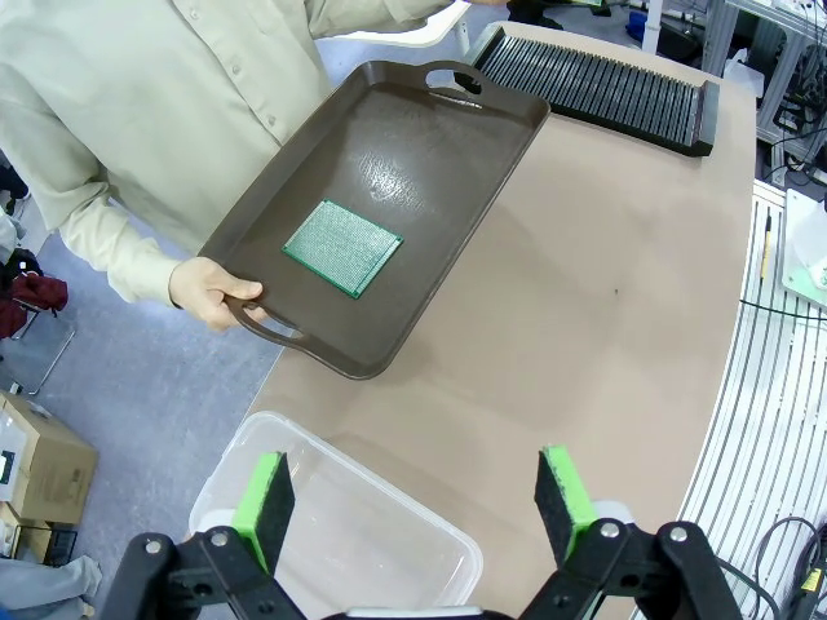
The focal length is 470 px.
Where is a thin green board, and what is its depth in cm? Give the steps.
Location: (337, 244)
Edge pixels: (322, 276), (360, 217)
Size in the image = √((360 − 322)² + (276 − 217)²) = 70 px
Physical size ≈ 8.1 cm
Distance from the camera = focal length × physical size ÷ size in the image = 470 × 8.1 ÷ 70 = 54.4 cm
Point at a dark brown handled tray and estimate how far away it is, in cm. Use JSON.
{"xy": [415, 155], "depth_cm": 54.1}
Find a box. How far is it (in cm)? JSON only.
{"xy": [58, 461], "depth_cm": 141.8}
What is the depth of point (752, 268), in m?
0.710
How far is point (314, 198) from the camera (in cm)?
55.9
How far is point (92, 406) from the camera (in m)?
1.737
